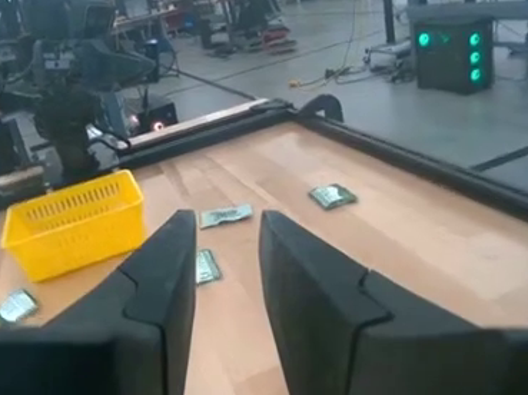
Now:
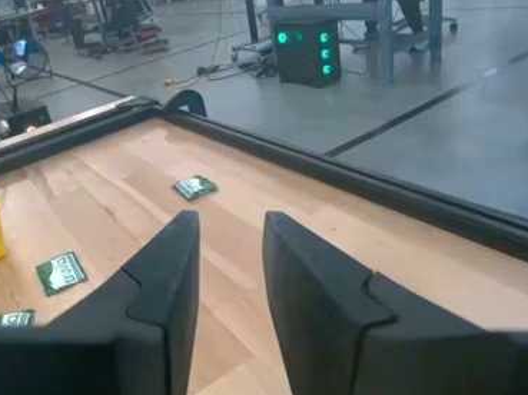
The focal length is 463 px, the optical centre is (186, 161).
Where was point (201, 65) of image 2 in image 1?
[329, 67]
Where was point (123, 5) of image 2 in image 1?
[252, 5]
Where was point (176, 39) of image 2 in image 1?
[305, 40]
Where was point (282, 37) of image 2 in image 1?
[424, 39]
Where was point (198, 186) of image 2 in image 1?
[336, 196]
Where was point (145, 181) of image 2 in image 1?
[279, 185]
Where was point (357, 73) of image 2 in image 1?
[513, 80]
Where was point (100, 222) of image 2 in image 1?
[234, 222]
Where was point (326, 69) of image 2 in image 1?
[475, 75]
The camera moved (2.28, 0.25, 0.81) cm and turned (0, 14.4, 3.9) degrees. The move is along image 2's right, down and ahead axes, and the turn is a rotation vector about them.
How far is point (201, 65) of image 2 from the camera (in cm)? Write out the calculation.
Match in image 1: (329, 67)
Lens distortion: small
Corrected for the turn = (329, 67) rotated by (0, -14.4, -3.9) degrees = (202, 66)
Parallax in x = 202 − 201 = 1 px, too small to triangulate
Depth by eye ≈ 393.4 cm
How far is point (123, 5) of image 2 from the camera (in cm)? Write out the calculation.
Match in image 1: (252, 5)
Lens distortion: small
Corrected for the turn = (252, 5) rotated by (0, -14.4, -3.9) degrees = (124, 5)
Parallax in x = 124 − 123 = 1 px, too small to triangulate
Depth by eye ≈ 432.3 cm
